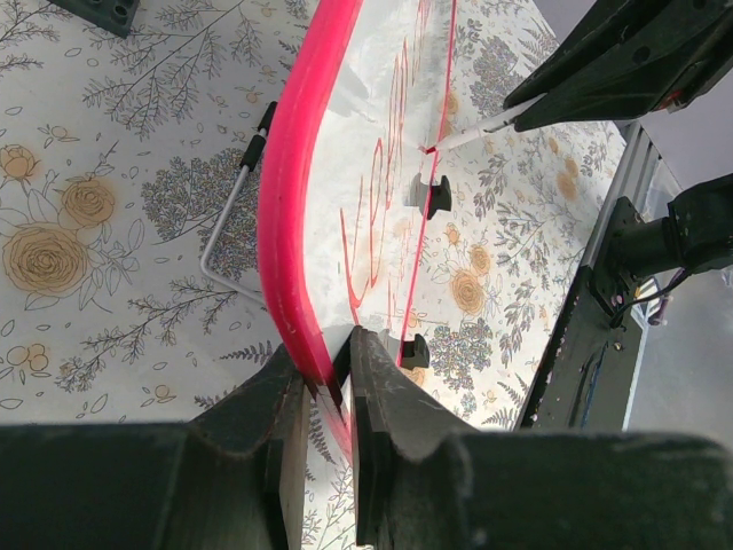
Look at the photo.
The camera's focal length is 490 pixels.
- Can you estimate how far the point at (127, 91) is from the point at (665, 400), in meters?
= 0.655
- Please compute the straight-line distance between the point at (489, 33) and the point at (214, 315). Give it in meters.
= 0.513
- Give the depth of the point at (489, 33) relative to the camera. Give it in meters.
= 0.614
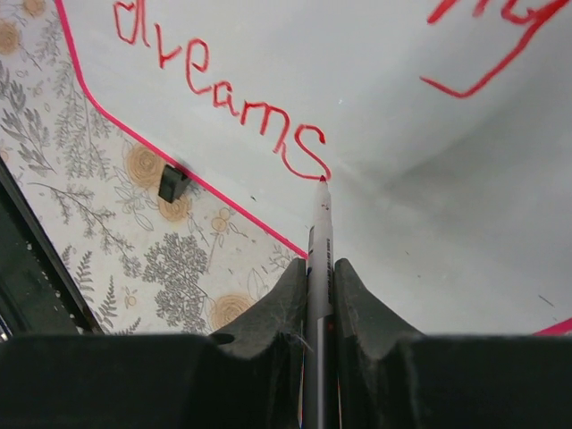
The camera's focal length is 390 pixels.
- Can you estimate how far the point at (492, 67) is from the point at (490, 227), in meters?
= 0.075
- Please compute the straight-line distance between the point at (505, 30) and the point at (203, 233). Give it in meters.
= 0.259
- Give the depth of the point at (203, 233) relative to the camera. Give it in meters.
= 0.324
